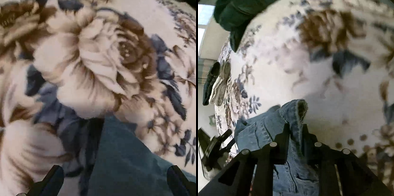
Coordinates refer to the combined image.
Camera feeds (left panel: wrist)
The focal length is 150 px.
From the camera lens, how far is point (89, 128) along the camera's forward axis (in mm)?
163

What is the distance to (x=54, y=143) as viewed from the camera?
14.7 centimetres

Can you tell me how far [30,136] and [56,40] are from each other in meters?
0.123

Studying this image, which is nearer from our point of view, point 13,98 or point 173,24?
point 13,98

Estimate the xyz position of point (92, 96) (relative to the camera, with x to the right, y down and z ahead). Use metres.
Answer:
(-0.007, -0.002, 0.176)

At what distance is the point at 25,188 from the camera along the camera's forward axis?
0.120 metres

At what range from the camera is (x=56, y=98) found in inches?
6.43

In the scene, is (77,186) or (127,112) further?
(127,112)

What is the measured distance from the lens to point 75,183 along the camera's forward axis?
138 millimetres

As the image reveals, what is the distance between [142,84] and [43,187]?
0.178 meters

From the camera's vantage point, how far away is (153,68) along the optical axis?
218 mm

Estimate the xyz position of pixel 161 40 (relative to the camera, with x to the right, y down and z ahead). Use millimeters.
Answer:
(111, -110, 235)

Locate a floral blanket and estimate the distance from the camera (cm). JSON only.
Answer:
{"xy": [90, 60], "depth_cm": 18.6}

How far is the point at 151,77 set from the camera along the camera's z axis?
0.691 feet

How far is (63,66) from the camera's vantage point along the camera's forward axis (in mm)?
175

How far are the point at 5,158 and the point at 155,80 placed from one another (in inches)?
8.87

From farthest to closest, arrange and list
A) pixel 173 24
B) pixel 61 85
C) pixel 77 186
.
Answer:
1. pixel 173 24
2. pixel 61 85
3. pixel 77 186

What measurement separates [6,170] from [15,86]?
0.094 meters
